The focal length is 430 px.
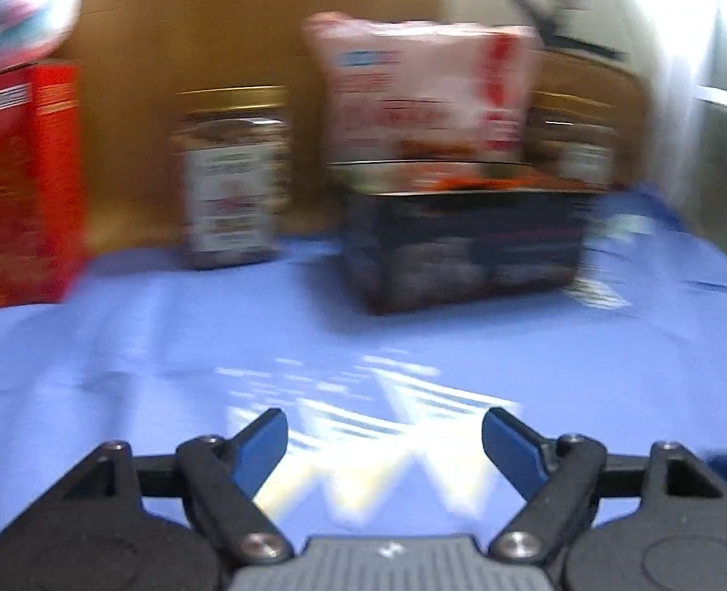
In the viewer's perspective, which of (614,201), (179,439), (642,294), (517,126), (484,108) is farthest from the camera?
(614,201)

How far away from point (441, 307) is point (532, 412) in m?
0.12

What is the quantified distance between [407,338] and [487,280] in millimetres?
87

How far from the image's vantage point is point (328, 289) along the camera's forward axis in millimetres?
336

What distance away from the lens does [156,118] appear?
0.38m

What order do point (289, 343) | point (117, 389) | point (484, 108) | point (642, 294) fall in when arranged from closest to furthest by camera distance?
point (117, 389) → point (289, 343) → point (642, 294) → point (484, 108)

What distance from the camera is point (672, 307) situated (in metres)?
0.31

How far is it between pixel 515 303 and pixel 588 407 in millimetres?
119

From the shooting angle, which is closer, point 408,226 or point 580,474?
point 580,474

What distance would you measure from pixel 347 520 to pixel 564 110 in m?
0.45

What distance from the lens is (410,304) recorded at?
0.995 feet

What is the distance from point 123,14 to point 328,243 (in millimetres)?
327

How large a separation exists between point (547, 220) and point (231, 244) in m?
0.26

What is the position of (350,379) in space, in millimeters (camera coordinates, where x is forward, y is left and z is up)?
(232, 7, -46)

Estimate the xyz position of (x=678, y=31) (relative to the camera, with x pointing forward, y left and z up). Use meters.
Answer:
(0.466, -0.501, 0.445)

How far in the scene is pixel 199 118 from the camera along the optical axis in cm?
32.1

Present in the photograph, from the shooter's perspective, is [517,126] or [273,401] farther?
[517,126]

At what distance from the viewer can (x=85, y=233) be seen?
1.202ft

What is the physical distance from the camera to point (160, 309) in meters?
0.29

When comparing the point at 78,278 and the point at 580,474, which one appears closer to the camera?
the point at 580,474

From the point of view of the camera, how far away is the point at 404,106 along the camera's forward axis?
383 millimetres

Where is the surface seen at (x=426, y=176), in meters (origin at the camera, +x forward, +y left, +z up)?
(0.401, -0.059, 0.113)

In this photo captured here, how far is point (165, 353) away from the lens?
242 millimetres
